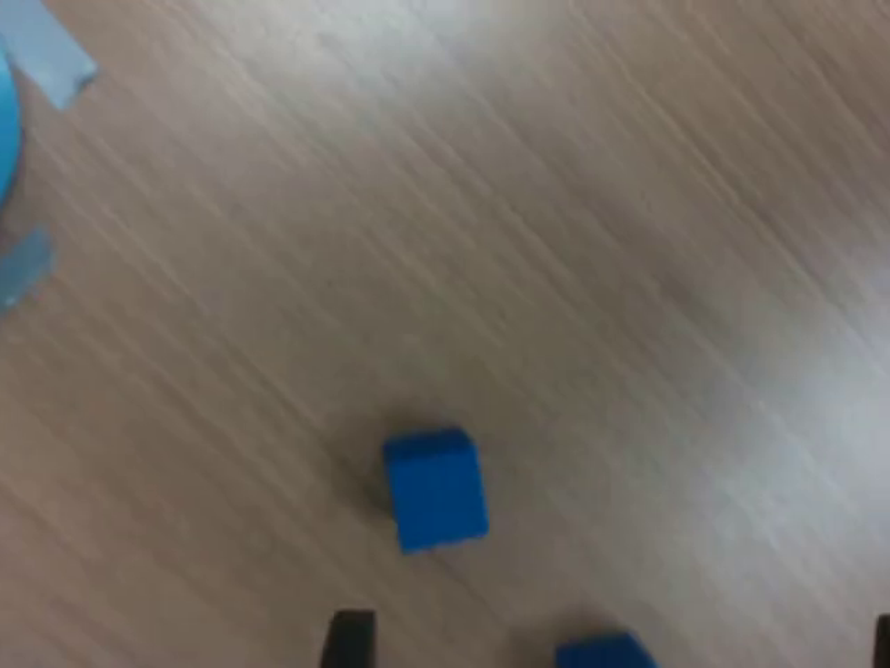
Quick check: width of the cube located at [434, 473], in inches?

1.0 inches

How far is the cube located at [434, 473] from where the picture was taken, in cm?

23.3 centimetres

